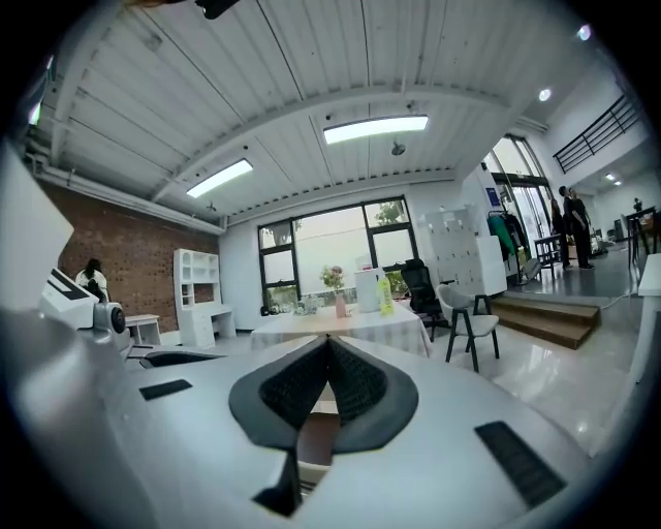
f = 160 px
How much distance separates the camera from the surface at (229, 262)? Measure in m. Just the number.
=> 3.42
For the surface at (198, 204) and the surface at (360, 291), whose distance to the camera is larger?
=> surface at (198, 204)
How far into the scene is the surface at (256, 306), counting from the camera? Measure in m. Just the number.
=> 3.17
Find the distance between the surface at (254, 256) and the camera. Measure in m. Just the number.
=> 3.34
